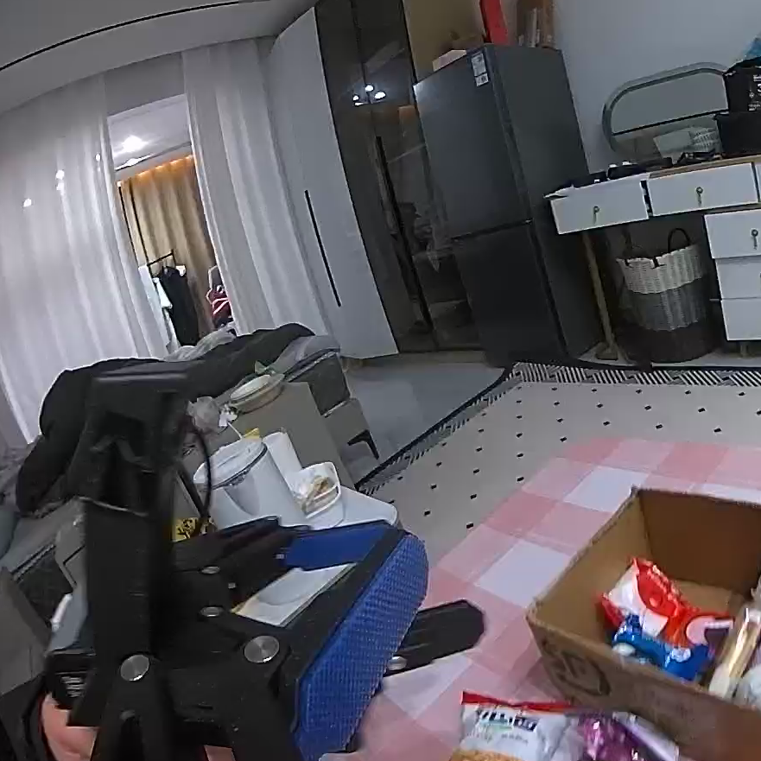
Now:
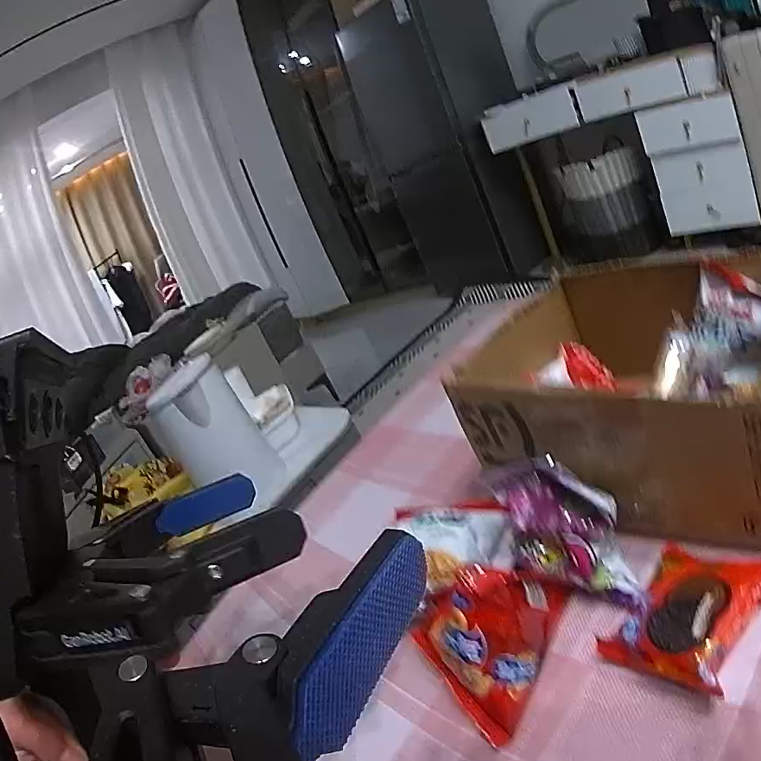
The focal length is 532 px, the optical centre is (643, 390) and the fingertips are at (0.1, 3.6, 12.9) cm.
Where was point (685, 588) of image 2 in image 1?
out of view
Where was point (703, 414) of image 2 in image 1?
out of view
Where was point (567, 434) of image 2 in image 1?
[641, 690]
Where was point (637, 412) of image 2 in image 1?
[713, 703]
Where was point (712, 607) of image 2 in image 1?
out of view
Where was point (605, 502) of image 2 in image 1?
[670, 754]
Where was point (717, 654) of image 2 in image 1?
out of view
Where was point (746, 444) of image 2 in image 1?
out of view
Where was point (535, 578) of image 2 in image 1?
out of view
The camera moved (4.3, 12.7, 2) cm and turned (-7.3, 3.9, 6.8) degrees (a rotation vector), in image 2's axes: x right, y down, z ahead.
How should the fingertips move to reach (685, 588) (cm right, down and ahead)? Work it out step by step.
Match in image 1: out of view, so can't triangulate
Estimated depth ≈ 26.1 cm
Right of the camera ≈ 2.2 cm
Down from the camera ≈ 10.2 cm
From the fingertips = (right, down, depth) - fingertips = (2.2, 10.2, 26.1) - (0.1, 3.6, 12.9) = (2.1, 6.6, 13.2) cm
Between the fingers? no
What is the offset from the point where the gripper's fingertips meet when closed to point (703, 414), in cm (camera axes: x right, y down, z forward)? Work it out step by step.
Match in image 1: out of view, so can't triangulate
Estimated depth ≈ 24.3 cm
Right of the camera = (x - centre x) * depth / focal length = (703 - 643) * 24.3 / 532 = 2.7 cm
Down from the camera = (y - centre y) * depth / focal length = (414 - 390) * 24.3 / 532 = 1.1 cm
From the fingertips = (right, down, depth) - fingertips = (2.7, 1.1, 24.3) - (0.1, 3.6, 12.9) = (2.6, -2.5, 11.4) cm
Between the fingers? no
